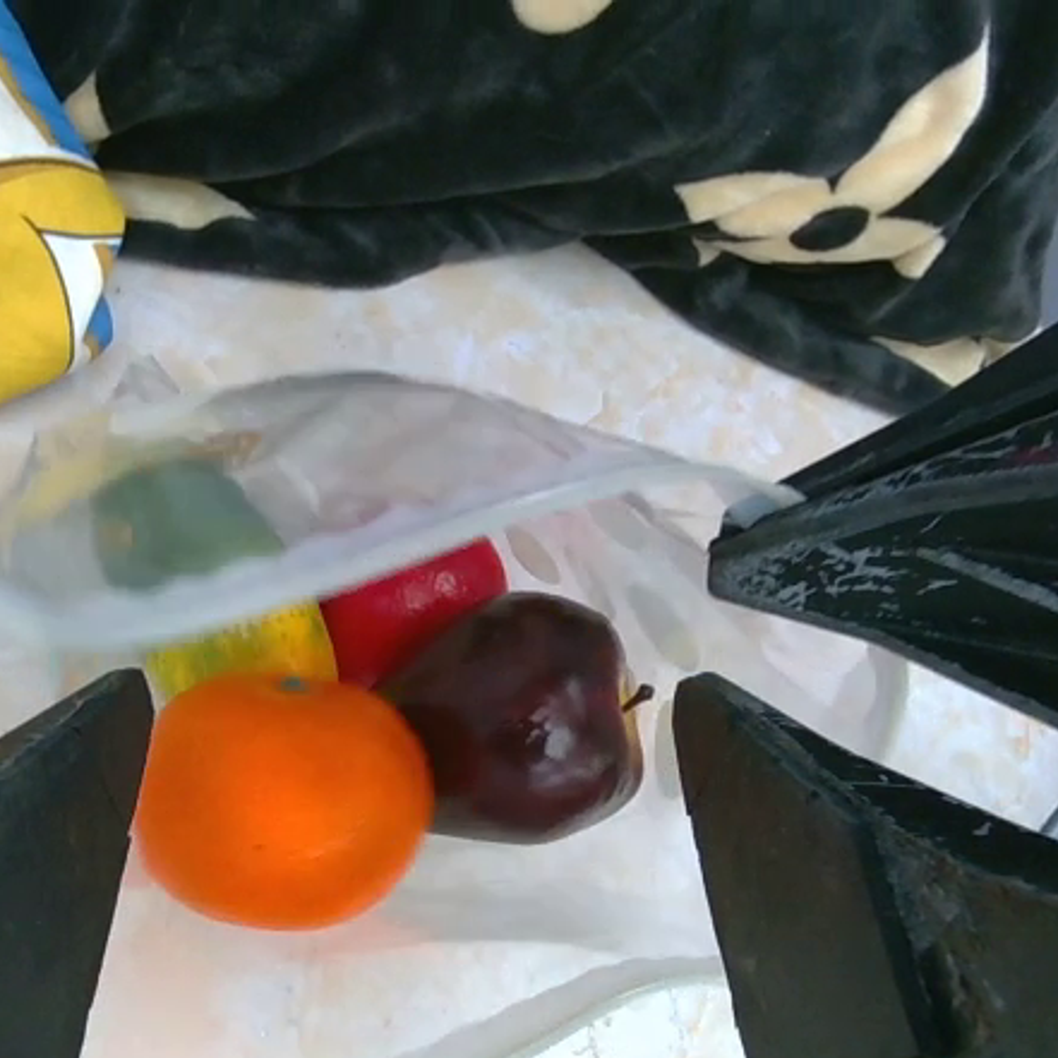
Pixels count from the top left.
Input: With 12 o'clock as straight ahead, which is closer to the direction of the orange fruit located at (286, 790) for a viewer in front of the camera looking back at it: 3 o'clock or 9 o'clock?
Output: 3 o'clock
Input: After mirroring the image horizontally, which of the two has the larger x coordinate, the orange fruit located at (286, 790) or the dark purple fruit located at (517, 706)?
Output: the orange fruit
